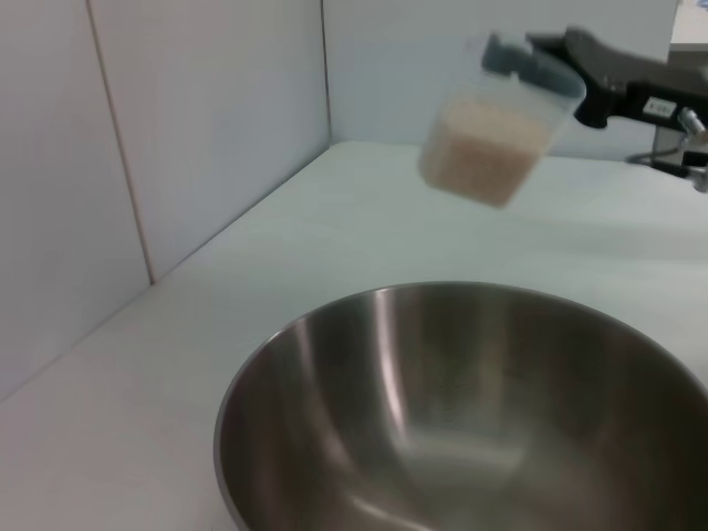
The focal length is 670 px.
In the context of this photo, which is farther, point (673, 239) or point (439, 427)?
point (673, 239)

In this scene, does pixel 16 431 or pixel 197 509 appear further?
pixel 16 431

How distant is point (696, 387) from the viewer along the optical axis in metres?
0.32

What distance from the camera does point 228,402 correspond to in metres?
0.32

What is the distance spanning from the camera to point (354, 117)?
0.87 m

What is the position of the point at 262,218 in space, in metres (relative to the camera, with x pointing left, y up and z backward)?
(0.087, 0.052, -0.701)

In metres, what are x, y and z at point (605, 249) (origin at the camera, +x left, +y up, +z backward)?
(-0.228, 0.017, -0.598)

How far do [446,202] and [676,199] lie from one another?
22.5 cm

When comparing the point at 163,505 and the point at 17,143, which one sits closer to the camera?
the point at 163,505

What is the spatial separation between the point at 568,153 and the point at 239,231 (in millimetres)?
398

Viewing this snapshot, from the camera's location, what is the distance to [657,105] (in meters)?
0.47

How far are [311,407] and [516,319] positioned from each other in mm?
131

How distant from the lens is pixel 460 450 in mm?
395

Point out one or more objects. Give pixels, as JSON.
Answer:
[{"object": "cup", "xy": [498, 132]}]

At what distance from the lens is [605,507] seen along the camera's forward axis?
1.137 feet

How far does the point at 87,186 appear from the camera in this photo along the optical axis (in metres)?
0.50

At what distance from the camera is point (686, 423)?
31.9cm

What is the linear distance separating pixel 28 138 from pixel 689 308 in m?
0.49
